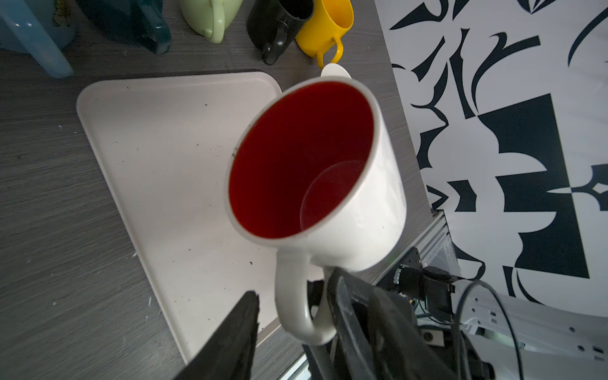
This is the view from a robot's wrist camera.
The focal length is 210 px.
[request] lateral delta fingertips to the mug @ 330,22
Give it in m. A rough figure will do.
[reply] 0.04 meters right.
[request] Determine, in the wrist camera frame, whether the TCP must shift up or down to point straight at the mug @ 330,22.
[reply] Up.
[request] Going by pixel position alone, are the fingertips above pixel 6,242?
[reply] No.
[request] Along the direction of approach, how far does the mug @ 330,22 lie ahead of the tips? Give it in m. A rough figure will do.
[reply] 0.39 meters.
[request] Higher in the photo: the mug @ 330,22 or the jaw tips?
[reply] The mug @ 330,22.
